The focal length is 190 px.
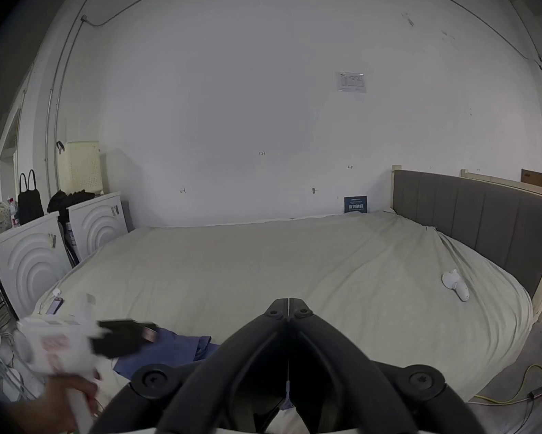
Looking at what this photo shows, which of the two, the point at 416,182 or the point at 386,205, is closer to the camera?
the point at 416,182

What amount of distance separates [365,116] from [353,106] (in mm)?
118

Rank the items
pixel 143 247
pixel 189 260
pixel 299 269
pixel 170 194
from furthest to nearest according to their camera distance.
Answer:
pixel 170 194, pixel 143 247, pixel 189 260, pixel 299 269

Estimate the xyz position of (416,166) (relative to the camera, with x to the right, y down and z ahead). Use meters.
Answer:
(1.142, -0.411, 1.214)

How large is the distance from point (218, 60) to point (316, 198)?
4.285 ft

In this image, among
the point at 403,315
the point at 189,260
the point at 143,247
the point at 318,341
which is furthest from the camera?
the point at 143,247

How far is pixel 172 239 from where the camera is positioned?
1082 millimetres

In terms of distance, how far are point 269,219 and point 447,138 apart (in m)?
1.693

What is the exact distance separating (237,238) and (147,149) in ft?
3.730

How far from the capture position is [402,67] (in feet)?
3.313

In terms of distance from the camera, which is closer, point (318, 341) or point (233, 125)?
point (318, 341)

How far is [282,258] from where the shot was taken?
757 millimetres

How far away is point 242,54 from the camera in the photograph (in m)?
1.112

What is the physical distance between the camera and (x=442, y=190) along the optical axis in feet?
2.173

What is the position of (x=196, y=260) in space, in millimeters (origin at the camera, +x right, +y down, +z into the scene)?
(-329, 188, 804)

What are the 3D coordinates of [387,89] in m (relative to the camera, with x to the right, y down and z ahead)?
(0.858, -0.979, 1.089)

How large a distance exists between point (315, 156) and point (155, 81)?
4.885ft

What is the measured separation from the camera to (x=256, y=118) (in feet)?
4.076

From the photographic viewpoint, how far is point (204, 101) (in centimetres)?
123.0

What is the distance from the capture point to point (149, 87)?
121.1 cm

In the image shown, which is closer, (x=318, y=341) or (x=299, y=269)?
(x=318, y=341)

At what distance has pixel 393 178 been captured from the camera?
117.9cm

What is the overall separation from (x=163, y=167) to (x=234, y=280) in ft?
3.963
